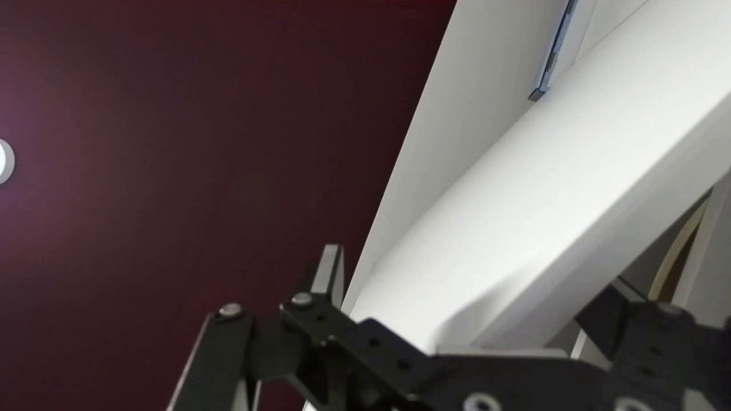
* **camera range to point (x=127, y=54):** 4.9ft.
* **depth of point (x=376, y=61):** 4.8ft.
* **point (x=277, y=263) depth (from camera):** 5.0ft.
* **point (x=125, y=310) camera distance:** 5.1ft.
